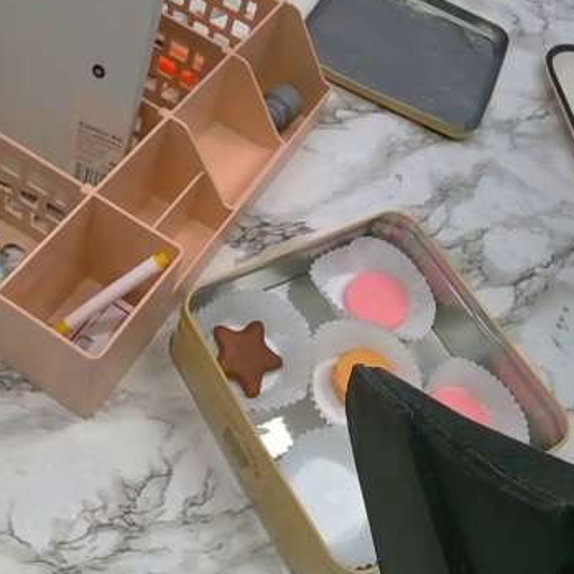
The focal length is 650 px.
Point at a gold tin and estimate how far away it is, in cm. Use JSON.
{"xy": [467, 333], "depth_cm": 42.3}
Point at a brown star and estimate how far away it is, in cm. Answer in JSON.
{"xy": [247, 359], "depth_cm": 40.9}
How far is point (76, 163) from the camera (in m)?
0.418
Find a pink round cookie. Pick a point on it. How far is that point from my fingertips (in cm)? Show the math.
Where the fingertips would meet: pixel (163, 382), depth: about 14.9 cm
Pink round cookie: pixel (375, 296), depth: about 45.4 cm
Ahead = object depth - fingertip depth = 45.4 - 14.9 = 30.5 cm
Right of the fingertips: about 13.6 cm
Down from the fingertips: about -2.2 cm
Distance = sqrt(ahead^2 + right^2 + down^2) = sqrt(30.5^2 + 13.6^2 + (-2.2)^2) = 33.5 cm
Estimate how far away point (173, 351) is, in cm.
40.7
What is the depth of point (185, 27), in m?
0.442
